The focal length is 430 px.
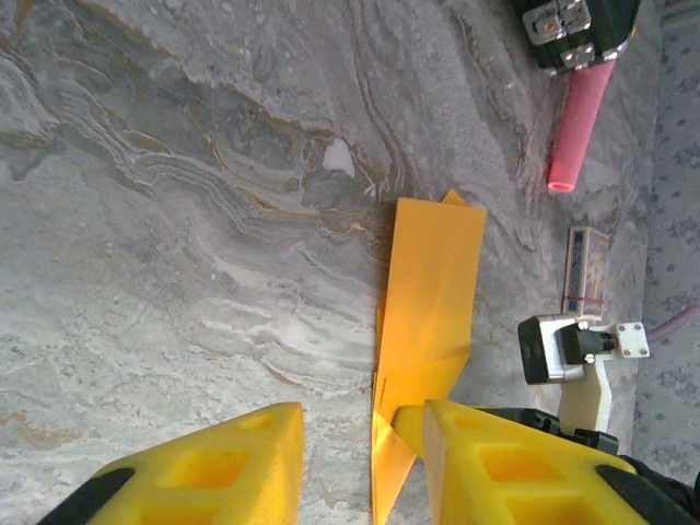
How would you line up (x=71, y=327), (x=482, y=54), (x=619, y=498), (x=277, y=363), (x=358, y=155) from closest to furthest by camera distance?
1. (x=619, y=498)
2. (x=71, y=327)
3. (x=277, y=363)
4. (x=358, y=155)
5. (x=482, y=54)

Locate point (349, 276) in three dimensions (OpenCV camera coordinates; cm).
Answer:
(-0.3, 0.7, 23.1)

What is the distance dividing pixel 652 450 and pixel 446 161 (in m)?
0.65

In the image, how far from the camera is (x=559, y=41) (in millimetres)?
315

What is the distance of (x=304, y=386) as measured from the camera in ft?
0.70

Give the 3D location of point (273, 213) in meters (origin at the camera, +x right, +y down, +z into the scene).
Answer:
(-0.037, -0.023, 0.198)

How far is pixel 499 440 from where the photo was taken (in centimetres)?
7.1

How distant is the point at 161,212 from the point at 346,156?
99 millimetres

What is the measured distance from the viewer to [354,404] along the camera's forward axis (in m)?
0.24

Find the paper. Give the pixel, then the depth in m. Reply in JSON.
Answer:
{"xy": [428, 294], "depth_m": 0.268}

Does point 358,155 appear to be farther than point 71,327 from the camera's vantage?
Yes

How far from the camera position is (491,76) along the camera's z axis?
1.037 ft

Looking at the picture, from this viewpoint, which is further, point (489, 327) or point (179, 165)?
point (489, 327)

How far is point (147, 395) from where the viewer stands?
0.536ft

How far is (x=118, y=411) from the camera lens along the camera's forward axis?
0.515 ft

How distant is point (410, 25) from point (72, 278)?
22.5 centimetres

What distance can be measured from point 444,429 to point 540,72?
1.249 ft

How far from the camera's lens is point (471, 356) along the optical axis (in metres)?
0.32
